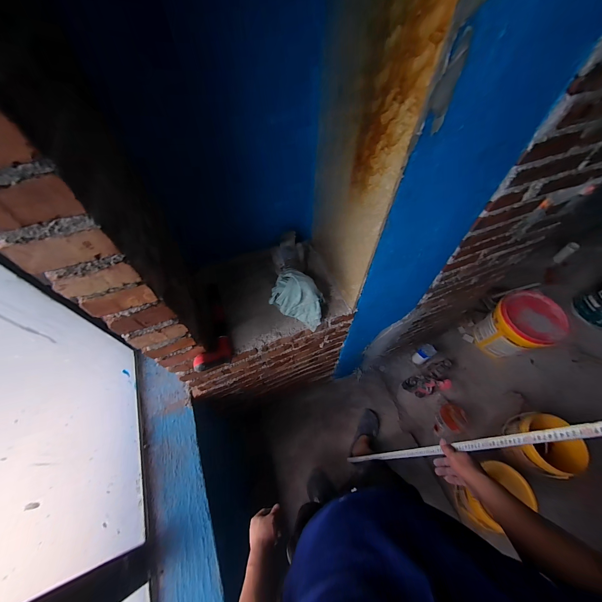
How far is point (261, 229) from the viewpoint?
0.863 meters

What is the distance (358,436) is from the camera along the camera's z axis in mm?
1318

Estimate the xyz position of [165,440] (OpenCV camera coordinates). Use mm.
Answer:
(-416, 428, 790)

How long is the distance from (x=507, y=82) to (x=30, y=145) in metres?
0.582

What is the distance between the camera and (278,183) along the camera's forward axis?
83.0 cm

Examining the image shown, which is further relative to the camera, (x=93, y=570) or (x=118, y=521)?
(x=118, y=521)

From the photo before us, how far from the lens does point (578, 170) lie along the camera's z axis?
24.63 inches

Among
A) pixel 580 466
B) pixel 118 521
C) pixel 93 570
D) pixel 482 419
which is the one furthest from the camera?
pixel 482 419

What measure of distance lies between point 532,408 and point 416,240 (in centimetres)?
155.8

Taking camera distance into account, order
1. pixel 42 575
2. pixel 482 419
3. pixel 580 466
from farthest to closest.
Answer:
pixel 482 419 > pixel 580 466 > pixel 42 575

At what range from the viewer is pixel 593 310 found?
1.693m

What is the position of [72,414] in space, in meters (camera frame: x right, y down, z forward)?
(-0.493, 0.244, 0.554)

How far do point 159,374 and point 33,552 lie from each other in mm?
518

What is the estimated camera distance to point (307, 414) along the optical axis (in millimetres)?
1452

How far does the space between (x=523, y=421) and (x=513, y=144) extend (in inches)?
55.18

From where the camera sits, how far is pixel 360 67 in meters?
0.428

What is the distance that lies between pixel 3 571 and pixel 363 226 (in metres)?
0.805

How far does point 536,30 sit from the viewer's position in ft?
1.068

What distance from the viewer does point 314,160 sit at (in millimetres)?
714

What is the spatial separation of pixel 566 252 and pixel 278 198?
2274mm

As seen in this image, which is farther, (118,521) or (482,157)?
(118,521)

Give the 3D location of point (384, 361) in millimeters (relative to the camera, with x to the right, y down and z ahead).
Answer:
(510, 371, 1568)

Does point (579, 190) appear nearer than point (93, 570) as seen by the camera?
No
